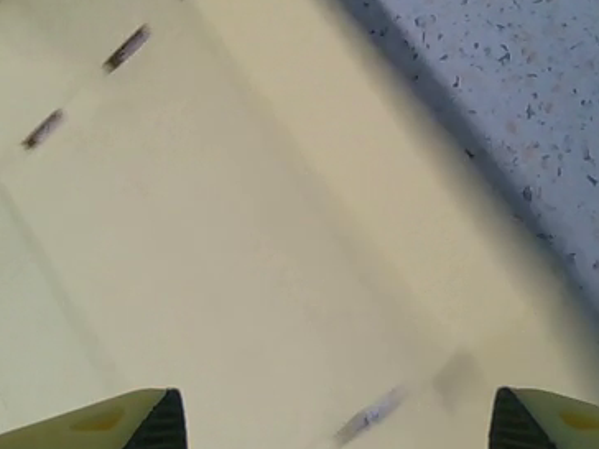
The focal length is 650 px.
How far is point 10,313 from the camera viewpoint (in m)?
0.25

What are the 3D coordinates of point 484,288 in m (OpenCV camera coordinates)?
(0.054, 0.018, 0.186)

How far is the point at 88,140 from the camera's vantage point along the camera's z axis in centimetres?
23.3

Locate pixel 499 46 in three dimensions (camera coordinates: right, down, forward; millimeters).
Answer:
(58, -52, 182)

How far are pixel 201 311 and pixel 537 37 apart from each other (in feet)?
0.45

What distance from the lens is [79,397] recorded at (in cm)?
23.6

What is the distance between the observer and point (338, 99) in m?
0.20

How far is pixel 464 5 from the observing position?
18.5 cm

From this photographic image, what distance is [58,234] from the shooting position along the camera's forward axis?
23.8 centimetres

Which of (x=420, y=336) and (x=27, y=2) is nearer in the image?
(x=420, y=336)

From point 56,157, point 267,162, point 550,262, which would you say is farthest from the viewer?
point 56,157

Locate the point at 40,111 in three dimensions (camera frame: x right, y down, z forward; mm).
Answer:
(-95, -42, 239)

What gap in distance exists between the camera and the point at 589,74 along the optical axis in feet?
0.57

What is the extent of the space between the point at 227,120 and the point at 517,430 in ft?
0.50

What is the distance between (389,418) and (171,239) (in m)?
0.09

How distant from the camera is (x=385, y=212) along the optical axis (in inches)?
7.70

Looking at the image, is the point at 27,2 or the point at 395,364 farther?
the point at 27,2

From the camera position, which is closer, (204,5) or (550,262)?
(550,262)

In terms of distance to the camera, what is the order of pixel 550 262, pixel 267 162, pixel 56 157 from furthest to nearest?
pixel 56 157, pixel 267 162, pixel 550 262

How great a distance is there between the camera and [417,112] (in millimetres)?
191

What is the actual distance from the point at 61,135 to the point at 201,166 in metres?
0.06

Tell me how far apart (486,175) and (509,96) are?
24mm

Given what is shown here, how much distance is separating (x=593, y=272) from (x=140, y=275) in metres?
0.14
